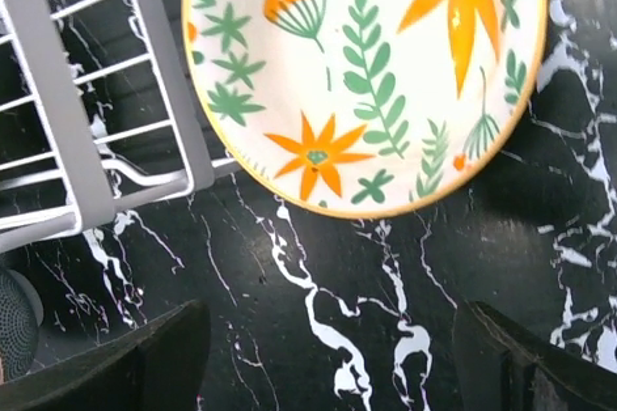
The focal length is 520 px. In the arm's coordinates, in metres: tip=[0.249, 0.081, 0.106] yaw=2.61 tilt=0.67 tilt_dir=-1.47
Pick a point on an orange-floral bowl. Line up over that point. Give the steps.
Orange-floral bowl: at (363, 64)
Where the gripper would land: (427, 221)
Gap right in the image ≈ -0.027 m
Gap up in the image ≈ 0.065 m
Image right, in the arm's axes = (cos(yaw), sin(yaw)) = (cos(2.61), sin(2.61)) = (-0.862, 0.507)
Image up, in the arm's axes = (-sin(yaw), cos(yaw)) = (-0.507, -0.862)
Move = gap right · image right + gap up · image up = -0.027 · (-0.862, 0.507) + 0.065 · (-0.507, -0.862) = (-0.010, -0.070) m
New position = tip + move = (0.249, 0.081) + (-0.010, -0.070) = (0.239, 0.011) m
Distance to move = √((-0.010)² + (-0.070)²) = 0.071 m
Lined up before moving (within 0.02 m)? 0.071 ≥ 0.02, so no
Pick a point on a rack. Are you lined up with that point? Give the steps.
Rack: at (94, 181)
Where the gripper would land: (427, 221)
Gap right in the image ≈ -0.079 m
Gap up in the image ≈ 0.031 m
Image right, in the arm's axes = (cos(yaw), sin(yaw)) = (cos(2.61), sin(2.61)) = (-0.862, 0.507)
Image up, in the arm's axes = (-sin(yaw), cos(yaw)) = (-0.507, -0.862)
Move = gap right · image right + gap up · image up = -0.079 · (-0.862, 0.507) + 0.031 · (-0.507, -0.862) = (0.052, -0.067) m
New position = tip + move = (0.249, 0.081) + (0.052, -0.067) = (0.301, 0.014) m
Distance to move = √(0.052² + (-0.067)²) = 0.085 m
Lined up (within 0.02 m)? 0.085 ≥ 0.02, so no
